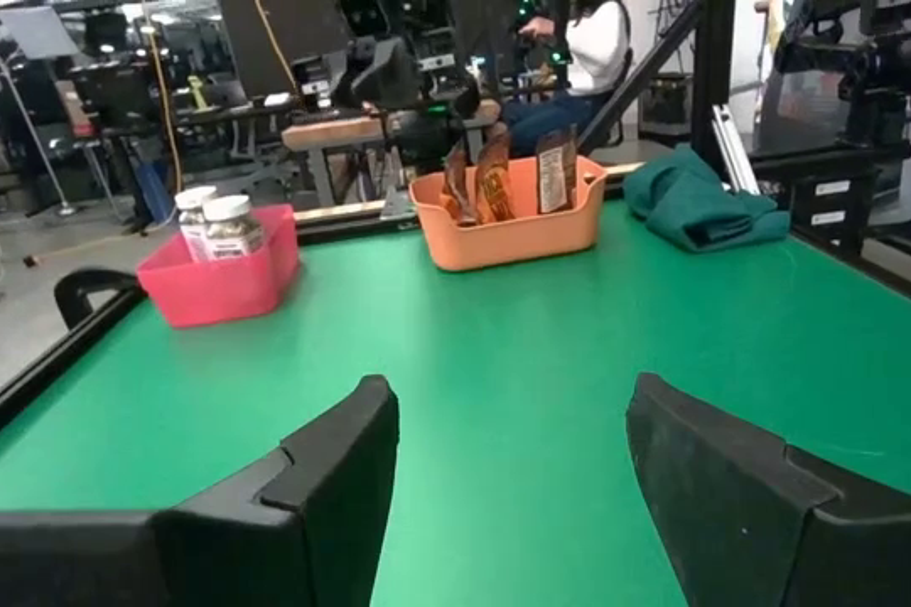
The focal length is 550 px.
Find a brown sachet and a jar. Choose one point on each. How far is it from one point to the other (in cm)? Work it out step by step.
Brown sachet: at (491, 179), depth ~ 58.0 cm
Jar: at (237, 233), depth ~ 54.9 cm
Offset across the image ~ 26.6 cm
Depth offset = 58.0 - 54.9 = 3.1 cm
Distance = sqrt(offset across the image**2 + depth offset**2) = sqrt(26.6**2 + 3.1**2) = 26.8 cm
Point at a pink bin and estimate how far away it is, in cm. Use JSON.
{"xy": [216, 292], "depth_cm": 54.2}
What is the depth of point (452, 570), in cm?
26.1
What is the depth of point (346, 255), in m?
0.686
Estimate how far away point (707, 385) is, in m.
0.358
